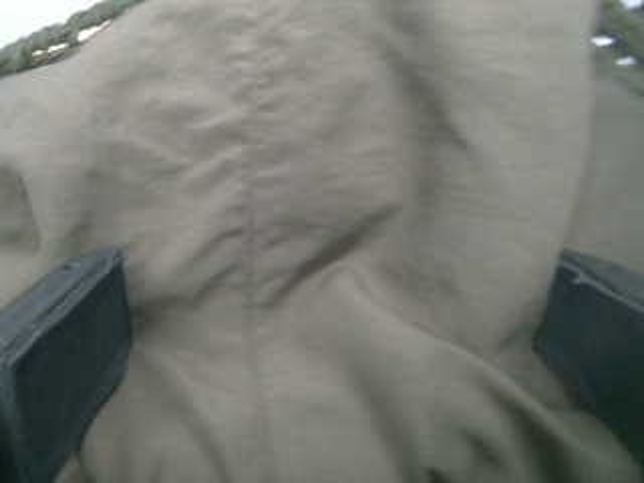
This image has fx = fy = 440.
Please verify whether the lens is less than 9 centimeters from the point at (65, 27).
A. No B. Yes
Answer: A. No
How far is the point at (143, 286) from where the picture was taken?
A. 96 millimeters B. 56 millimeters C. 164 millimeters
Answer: A. 96 millimeters
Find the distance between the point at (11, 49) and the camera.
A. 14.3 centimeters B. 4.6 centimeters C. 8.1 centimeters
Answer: A. 14.3 centimeters
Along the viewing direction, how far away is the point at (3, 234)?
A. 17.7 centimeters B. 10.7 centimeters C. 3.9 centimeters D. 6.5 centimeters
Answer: B. 10.7 centimeters
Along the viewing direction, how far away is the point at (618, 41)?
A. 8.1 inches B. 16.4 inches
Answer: A. 8.1 inches
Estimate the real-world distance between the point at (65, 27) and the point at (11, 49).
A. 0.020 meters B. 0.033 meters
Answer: A. 0.020 meters
